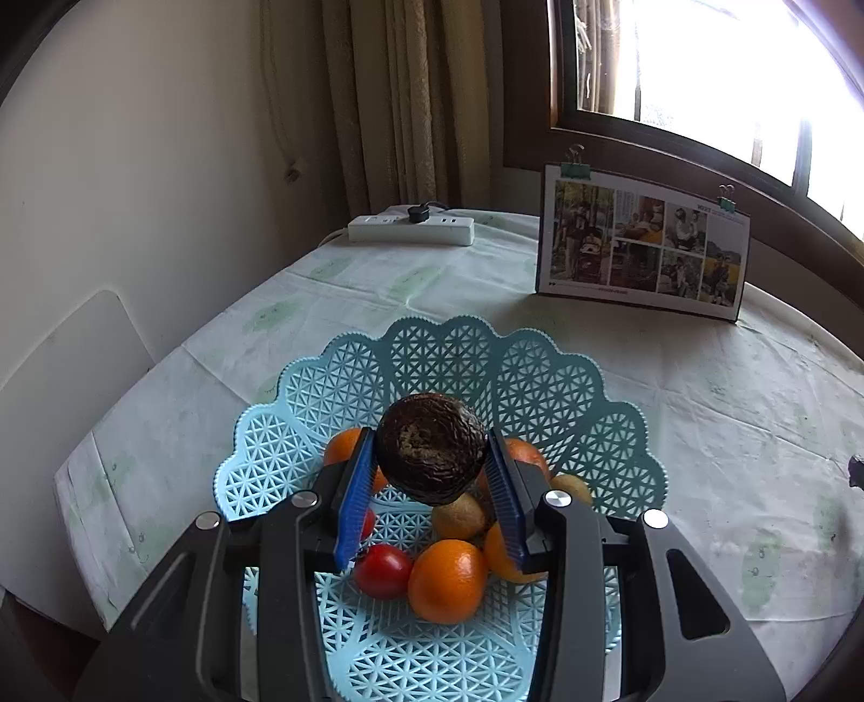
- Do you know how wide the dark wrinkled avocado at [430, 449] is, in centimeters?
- 3.9 centimeters, roughly.
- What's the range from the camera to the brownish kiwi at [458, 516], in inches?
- I'd estimate 5.7 inches.
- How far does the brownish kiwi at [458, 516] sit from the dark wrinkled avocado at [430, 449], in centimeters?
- Just about 6.0 centimeters.
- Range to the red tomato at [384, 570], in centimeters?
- Estimated at 12.5 centimeters.
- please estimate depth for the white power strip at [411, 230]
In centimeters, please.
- That's 44.6 centimeters.
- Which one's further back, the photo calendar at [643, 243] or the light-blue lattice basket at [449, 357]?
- The photo calendar, I'd say.
